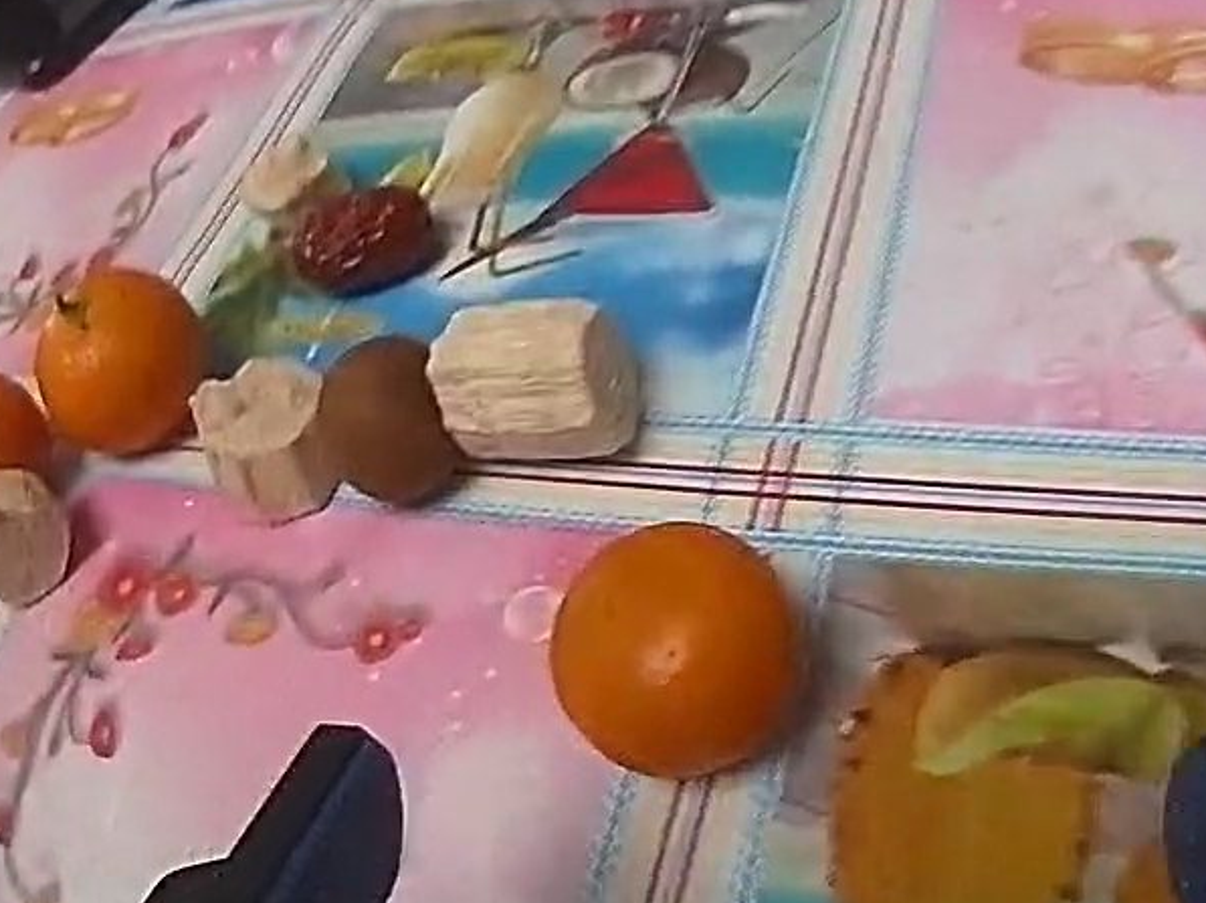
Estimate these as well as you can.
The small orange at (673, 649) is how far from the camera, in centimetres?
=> 14.4cm
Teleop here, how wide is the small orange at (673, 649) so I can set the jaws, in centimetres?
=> 3.1cm
